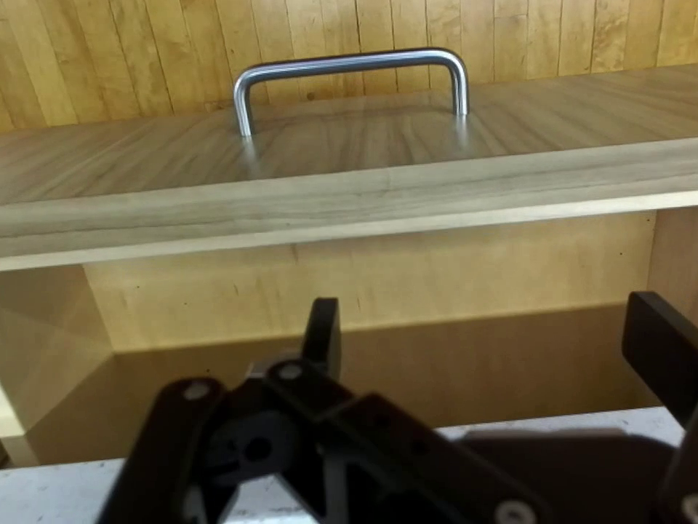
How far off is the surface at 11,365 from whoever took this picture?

26.1 cm

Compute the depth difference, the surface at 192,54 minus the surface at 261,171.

73.0 cm

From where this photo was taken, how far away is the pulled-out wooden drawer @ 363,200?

18.8 cm

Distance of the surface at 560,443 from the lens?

9.0 cm

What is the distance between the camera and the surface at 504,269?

32.2 cm

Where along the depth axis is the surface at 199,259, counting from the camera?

32.3 cm

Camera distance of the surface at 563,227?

30.8 cm

